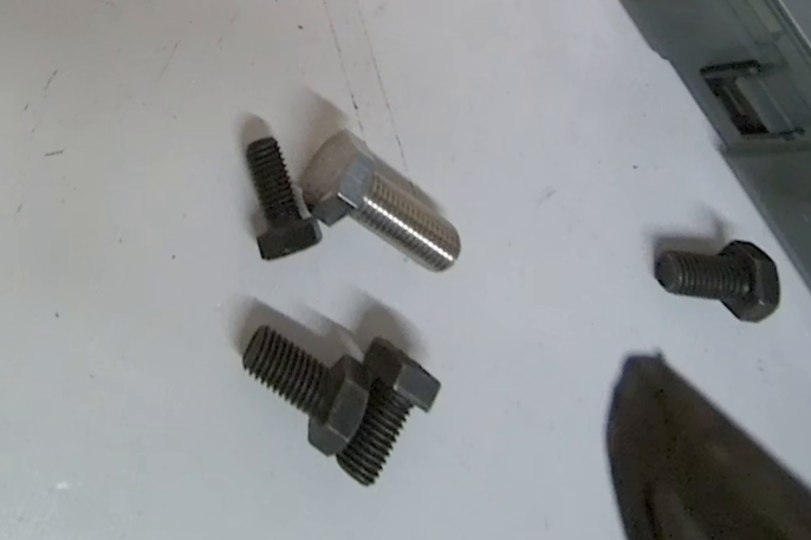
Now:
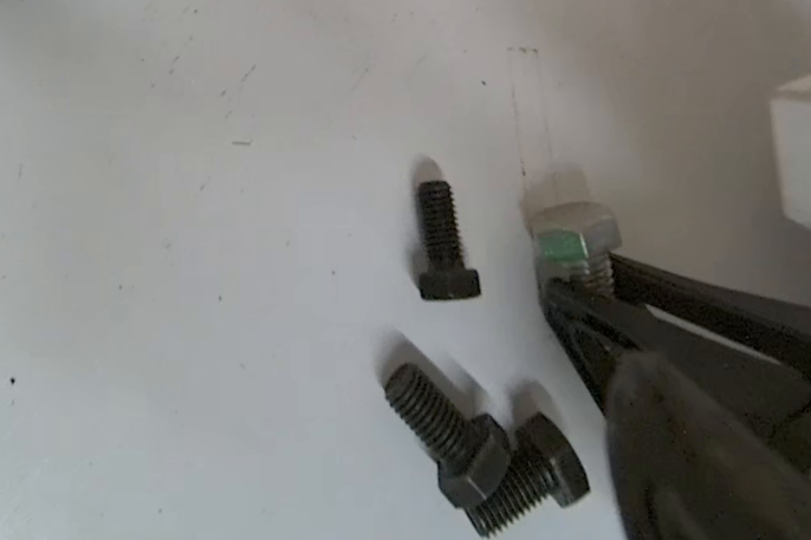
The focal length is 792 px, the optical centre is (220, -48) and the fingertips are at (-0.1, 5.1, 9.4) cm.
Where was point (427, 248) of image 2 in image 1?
[263, 208]
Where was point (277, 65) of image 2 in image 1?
[79, 64]
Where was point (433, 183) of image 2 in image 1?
[260, 142]
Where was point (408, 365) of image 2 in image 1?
[263, 328]
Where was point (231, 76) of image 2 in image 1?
[31, 87]
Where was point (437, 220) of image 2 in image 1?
[269, 178]
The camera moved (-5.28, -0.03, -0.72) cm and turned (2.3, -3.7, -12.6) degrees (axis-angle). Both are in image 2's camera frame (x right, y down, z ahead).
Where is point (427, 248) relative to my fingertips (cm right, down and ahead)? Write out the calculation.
Same point in image 1: (263, 208)
Lens distortion: small
Without the rotation = (263, 208) rotated by (-2.3, 3.7, 12.6) degrees = (254, 253)
Disparity in x = 254 - 427 = -173 px
Pixels from centre = 254 - 220 = 34 px
Depth = (focal length * move right - pixels from centre * move ahead) / disparity = (792 * (-5.28) - 34 * (-0.72)) / (-173) = (-4181.76 - (-24.48)) / (-173) = -4157.28 / (-173) = 24.0 cm
Right of the camera ≈ 6.3 cm
Down from the camera ≈ 8.4 cm
Offset = (right, down, depth) - fingertips = (6.3, 8.4, 24.0) - (-0.1, 5.1, 9.4) = (6.4, 3.3, 14.6) cm
Between the fingers? no
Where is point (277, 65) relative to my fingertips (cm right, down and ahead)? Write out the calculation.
Same point in image 1: (79, 64)
Lens distortion: small
Without the rotation = (79, 64) rotated by (-2.3, 3.7, 12.6) degrees = (106, 67)
Disparity in x = 106 - 277 = -171 px
Pixels from centre = 106 - 220 = -114 px
Depth = (focal length * move right - pixels from centre * move ahead) / disparity = (792 * (-5.28) - (-114) * (-0.72)) / (-171) = (-4181.76 - 82.08) / (-171) = -4263.84 / (-171) = 24.9 cm
Right of the camera ≈ 1.8 cm
Down from the camera ≈ 3.3 cm
Offset = (right, down, depth) - fingertips = (1.8, 3.3, 24.9) - (-0.1, 5.1, 9.4) = (1.9, -1.8, 15.5) cm
Between the fingers? no
